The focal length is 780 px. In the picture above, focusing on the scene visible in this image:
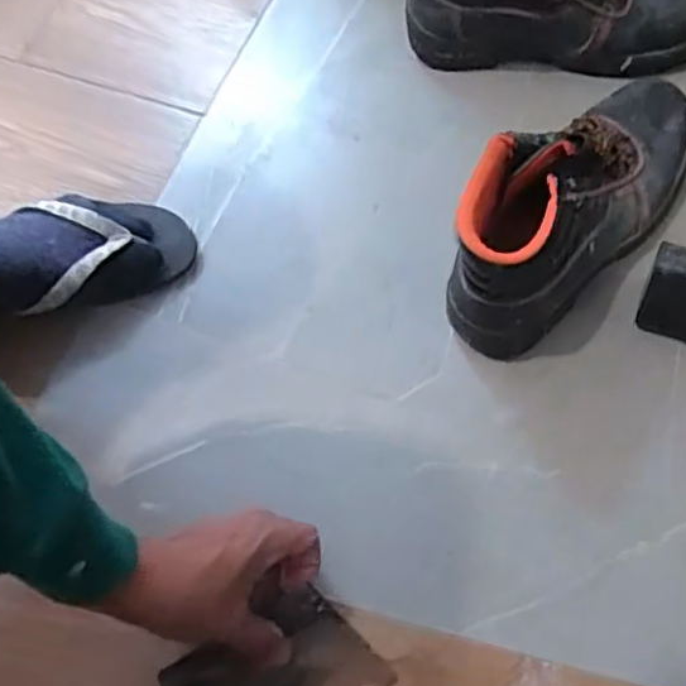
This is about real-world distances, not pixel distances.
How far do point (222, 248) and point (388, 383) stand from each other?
204 millimetres

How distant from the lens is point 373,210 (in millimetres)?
703

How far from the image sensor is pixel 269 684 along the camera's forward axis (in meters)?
0.558

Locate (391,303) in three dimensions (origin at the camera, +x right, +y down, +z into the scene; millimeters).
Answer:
(44, -34, 668)

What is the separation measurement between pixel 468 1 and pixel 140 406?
0.440 metres

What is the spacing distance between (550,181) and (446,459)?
0.755 feet

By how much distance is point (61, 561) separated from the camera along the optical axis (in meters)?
0.452

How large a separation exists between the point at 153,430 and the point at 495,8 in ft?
1.504

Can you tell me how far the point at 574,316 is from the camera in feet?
2.103

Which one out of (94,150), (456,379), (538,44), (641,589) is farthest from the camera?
(94,150)

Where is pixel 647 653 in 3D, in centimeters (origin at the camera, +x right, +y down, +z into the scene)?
(22.0, 22.3, 54.1)

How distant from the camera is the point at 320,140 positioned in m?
0.738

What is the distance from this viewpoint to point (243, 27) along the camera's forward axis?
2.628 feet

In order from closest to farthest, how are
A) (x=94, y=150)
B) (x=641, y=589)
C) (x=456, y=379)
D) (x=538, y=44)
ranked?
(x=641, y=589), (x=456, y=379), (x=538, y=44), (x=94, y=150)

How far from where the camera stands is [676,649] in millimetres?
537

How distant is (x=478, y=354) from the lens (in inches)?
25.27

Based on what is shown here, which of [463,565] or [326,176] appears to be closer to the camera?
[463,565]

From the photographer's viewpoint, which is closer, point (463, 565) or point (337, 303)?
point (463, 565)

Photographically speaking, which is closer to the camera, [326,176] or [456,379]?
[456,379]

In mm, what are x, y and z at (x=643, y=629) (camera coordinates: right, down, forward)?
(220, 209, 547)

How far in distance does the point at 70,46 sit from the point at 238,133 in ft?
0.704

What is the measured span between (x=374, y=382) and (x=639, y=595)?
0.262 m

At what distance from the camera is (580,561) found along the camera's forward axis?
0.572 metres
